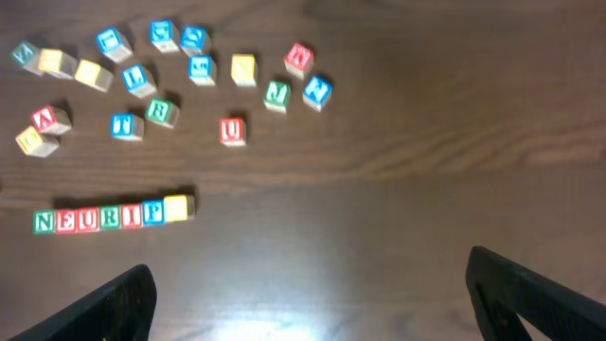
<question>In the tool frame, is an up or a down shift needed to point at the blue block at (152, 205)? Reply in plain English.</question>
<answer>Go down.</answer>
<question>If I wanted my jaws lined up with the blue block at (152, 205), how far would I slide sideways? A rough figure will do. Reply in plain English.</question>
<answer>Approximately 0.20 metres left.</answer>
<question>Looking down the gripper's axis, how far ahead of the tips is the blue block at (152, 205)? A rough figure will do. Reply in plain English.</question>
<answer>Still 0.28 metres.</answer>
